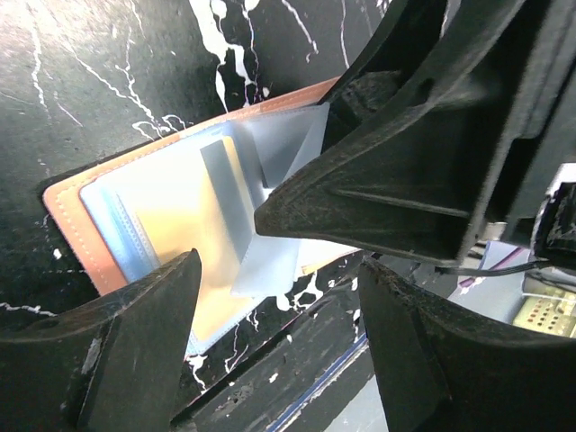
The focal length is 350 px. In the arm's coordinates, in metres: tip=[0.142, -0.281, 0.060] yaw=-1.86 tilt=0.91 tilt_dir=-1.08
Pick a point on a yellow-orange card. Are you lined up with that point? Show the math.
Yellow-orange card: pixel (181, 216)
Where the gripper would land if lowered straight down: (227, 241)
Offset right in the picture: about -0.023 m
Offset up in the picture: about 0.017 m
Picture right, in the arm's axes = (cos(yaw), sin(yaw)) = (cos(-1.86), sin(-1.86)) = (-0.285, -0.958)
Picture up, in the arm's axes = (-sin(yaw), cos(yaw)) = (0.958, -0.285)
Move = offset right * picture right + offset up * picture up = -0.023 * (-0.285, -0.958) + 0.017 * (0.958, -0.285) = (0.023, 0.017) m
Goal = tip + move = (0.142, -0.281) + (0.023, 0.017) = (0.165, -0.264) m
Length of the move = sqrt(0.023^2 + 0.017^2) = 0.029 m
Lined up (within 0.02 m)? 0.029 >= 0.02, so no
